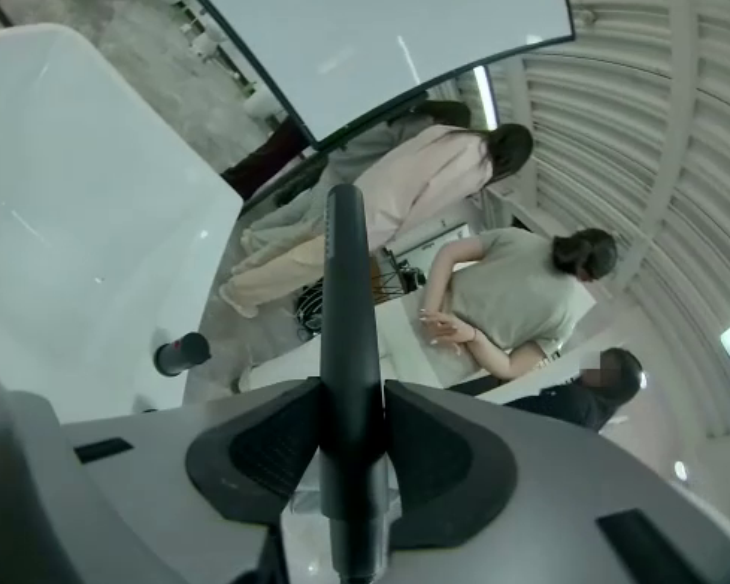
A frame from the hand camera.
Roughly how far is the surface at <559, 221> from the surface at <481, 257> in the actual scene? Reply in plain English. Answer: 2865 mm
Quick sanity check: the surface at <491, 266> more than 300 mm out from the camera? Answer yes or no. Answer: Yes
Of the surface at <251, 105> and the surface at <178, 112>, which lies nearer to the camera? Reply in plain English. Answer: Looks like the surface at <178, 112>.
